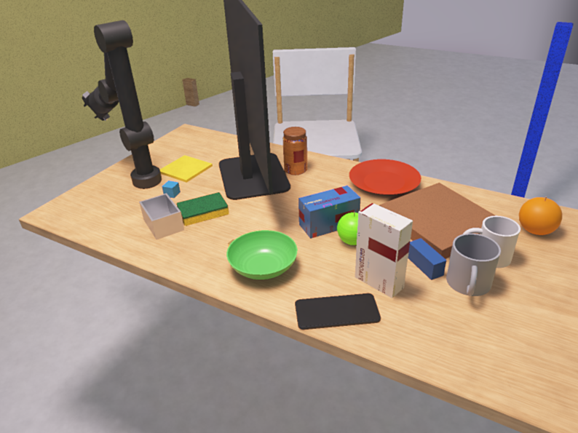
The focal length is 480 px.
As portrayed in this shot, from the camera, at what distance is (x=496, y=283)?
0.937 m

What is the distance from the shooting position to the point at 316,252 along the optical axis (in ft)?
3.402

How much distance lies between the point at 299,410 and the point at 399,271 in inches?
40.40

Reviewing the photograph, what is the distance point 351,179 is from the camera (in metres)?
1.248

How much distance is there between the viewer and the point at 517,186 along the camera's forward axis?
2.353 m

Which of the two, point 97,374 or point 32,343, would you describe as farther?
point 32,343

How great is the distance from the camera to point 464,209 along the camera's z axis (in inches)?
43.23

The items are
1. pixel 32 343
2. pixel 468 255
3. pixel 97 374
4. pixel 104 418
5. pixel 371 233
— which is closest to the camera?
pixel 371 233

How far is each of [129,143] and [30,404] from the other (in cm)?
117.8

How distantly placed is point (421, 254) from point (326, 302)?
21.9 centimetres

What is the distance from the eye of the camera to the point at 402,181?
1261 mm

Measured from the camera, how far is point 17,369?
75.05 inches

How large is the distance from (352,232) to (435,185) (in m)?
0.305

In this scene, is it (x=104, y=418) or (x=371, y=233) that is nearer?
(x=371, y=233)

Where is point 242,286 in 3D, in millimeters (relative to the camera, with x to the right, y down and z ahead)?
(-93, 138, 956)

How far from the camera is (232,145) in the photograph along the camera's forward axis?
4.872ft

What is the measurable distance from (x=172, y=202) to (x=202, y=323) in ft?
3.523

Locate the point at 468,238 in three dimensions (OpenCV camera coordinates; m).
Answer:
(0.347, 0.042, 0.935)

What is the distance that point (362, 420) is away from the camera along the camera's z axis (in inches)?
65.88

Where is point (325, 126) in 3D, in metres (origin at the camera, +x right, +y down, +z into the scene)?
(0.194, -0.487, 2.609)

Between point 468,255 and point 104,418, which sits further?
point 104,418

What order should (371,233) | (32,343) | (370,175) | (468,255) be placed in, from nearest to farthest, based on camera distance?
(371,233) → (468,255) → (370,175) → (32,343)

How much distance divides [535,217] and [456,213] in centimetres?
15.9
